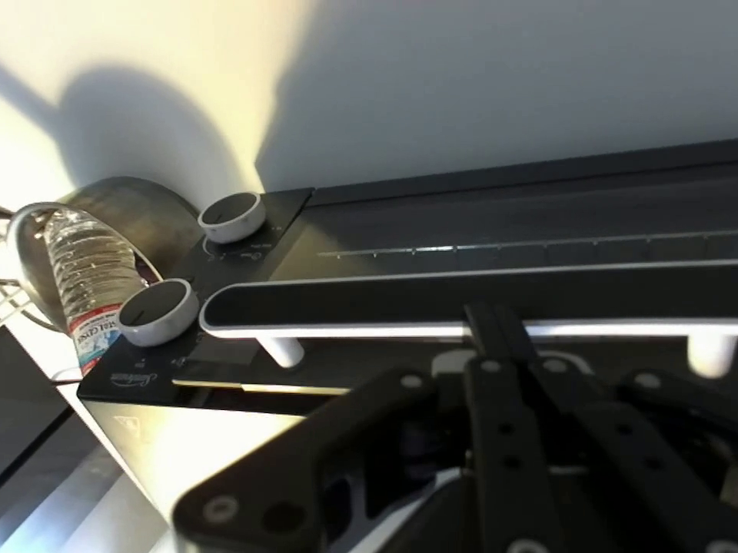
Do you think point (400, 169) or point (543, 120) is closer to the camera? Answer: point (543, 120)
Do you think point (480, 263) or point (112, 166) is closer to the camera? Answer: point (480, 263)
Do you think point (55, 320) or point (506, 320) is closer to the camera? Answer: point (506, 320)
